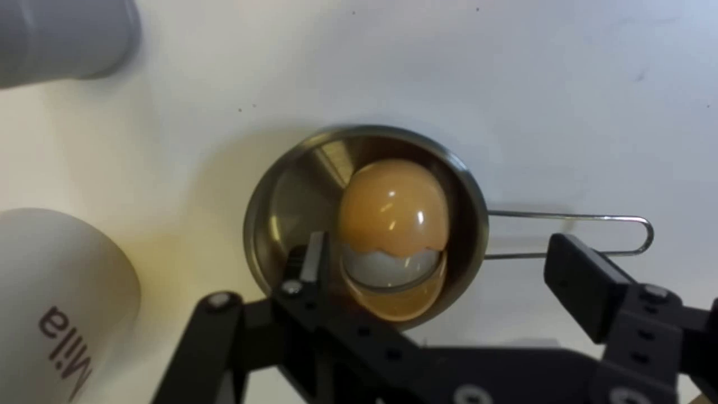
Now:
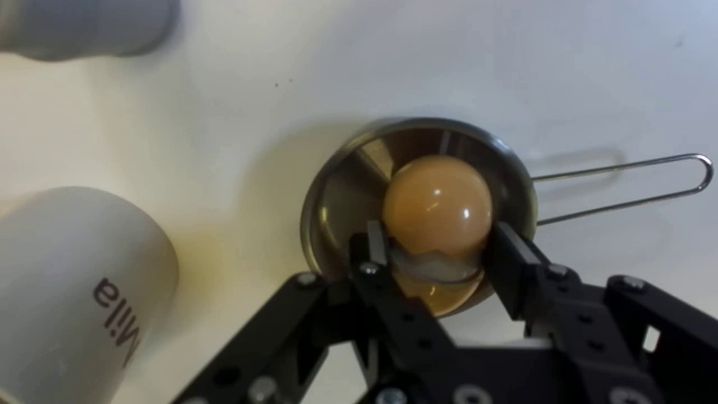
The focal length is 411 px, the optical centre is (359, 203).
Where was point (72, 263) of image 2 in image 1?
[17, 291]
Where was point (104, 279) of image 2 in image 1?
[53, 308]
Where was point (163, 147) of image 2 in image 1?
[122, 170]
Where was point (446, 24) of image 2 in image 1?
[408, 54]
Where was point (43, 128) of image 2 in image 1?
out of view
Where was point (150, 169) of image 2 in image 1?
[109, 191]
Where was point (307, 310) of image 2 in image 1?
on the gripper
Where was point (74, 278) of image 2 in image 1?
[18, 307]
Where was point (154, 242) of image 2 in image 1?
[112, 266]
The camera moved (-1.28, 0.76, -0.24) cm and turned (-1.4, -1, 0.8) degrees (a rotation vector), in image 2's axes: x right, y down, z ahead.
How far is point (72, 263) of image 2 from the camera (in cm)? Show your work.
Match in image 1: (17, 291)
Lens distortion: small
Corrected for the turn = (17, 291) rotated by (1.4, 1, -0.8) degrees = (32, 284)
Parallax in x = 32 - 72 = -40 px
Pixels from centre = 32 - 359 = -327 px
Depth = (focal length * move right - pixels from centre * move ahead) / parallax = (411 * (-1.28) - (-327) * (-0.24)) / (-40) = (-526.08 - 78.48) / (-40) = -604.56 / (-40) = 15.1 cm
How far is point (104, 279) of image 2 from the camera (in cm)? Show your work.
Match in image 1: (53, 308)
Lens distortion: small
Corrected for the turn = (53, 308) rotated by (1.4, 1, -0.8) degrees = (67, 300)
Parallax in x = 67 - 104 = -37 px
Pixels from centre = 67 - 359 = -292 px
Depth = (focal length * move right - pixels from centre * move ahead) / parallax = (411 * (-1.28) - (-292) * (-0.24)) / (-37) = (-526.08 - 70.08) / (-37) = -596.16 / (-37) = 16.1 cm
